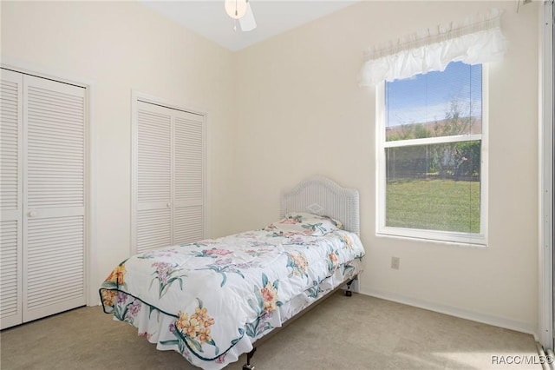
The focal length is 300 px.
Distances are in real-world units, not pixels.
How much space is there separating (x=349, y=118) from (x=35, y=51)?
2910mm

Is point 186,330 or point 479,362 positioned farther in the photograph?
point 479,362

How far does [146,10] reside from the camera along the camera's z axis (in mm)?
3238

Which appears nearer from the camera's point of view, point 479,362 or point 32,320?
point 479,362

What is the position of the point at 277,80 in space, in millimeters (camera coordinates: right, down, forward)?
(-6, -1340, 3834)

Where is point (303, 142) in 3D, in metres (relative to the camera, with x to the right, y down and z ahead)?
(0.32, -0.51, 3.58)

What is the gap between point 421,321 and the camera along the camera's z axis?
2477 mm

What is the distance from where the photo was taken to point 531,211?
2291mm

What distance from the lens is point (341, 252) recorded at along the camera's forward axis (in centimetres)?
266

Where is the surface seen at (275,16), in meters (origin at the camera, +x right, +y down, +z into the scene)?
(-0.02, -1.92, 3.41)

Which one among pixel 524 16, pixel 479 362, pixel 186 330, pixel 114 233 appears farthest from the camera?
pixel 114 233

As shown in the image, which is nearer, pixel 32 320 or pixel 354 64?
pixel 32 320

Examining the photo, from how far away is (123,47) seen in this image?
10.1 feet

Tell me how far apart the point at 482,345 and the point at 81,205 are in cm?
349

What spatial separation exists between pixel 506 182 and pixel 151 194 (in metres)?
3.38

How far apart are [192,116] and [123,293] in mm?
2419

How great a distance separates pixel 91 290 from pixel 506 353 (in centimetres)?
341

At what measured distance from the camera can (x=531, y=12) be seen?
2.28 m

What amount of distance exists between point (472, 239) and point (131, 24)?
3902 millimetres

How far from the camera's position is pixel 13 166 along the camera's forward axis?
7.91ft

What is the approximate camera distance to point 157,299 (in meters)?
1.69

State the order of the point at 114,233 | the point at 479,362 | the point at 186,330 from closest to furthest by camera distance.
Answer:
the point at 186,330 < the point at 479,362 < the point at 114,233

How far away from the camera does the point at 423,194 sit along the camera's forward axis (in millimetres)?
2881
